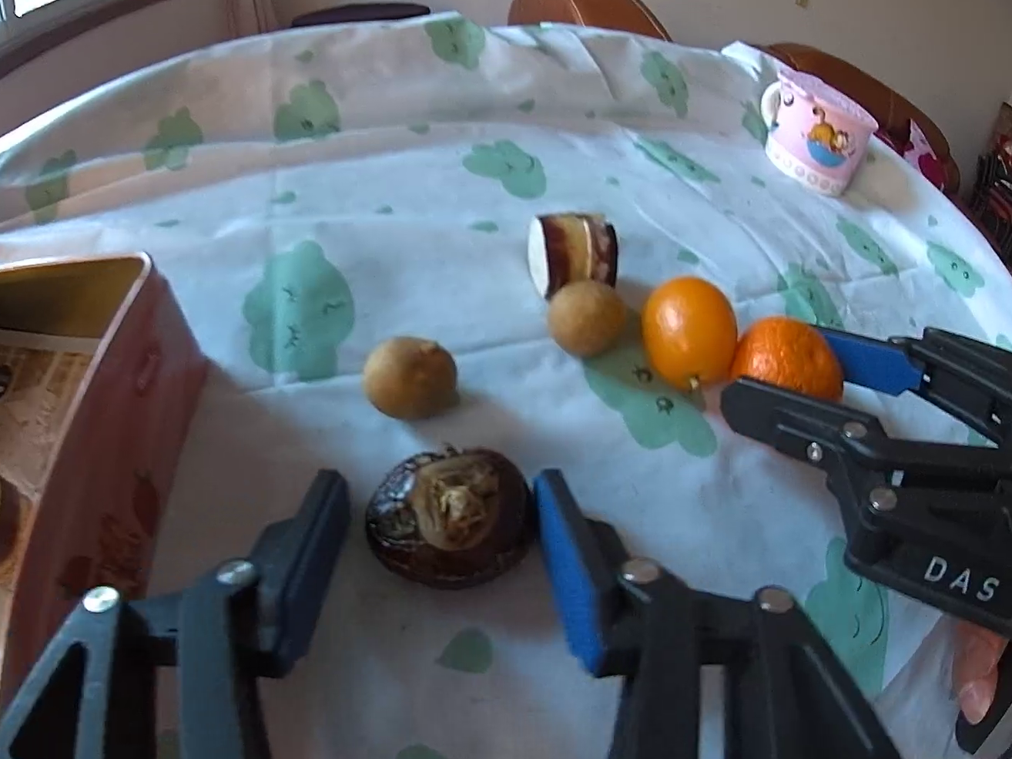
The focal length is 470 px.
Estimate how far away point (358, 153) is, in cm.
25.1
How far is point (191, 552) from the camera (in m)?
0.111
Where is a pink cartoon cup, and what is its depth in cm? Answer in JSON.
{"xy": [810, 154], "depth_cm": 26.5}
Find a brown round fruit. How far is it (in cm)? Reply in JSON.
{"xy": [451, 518], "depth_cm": 9.9}
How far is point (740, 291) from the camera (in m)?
0.186
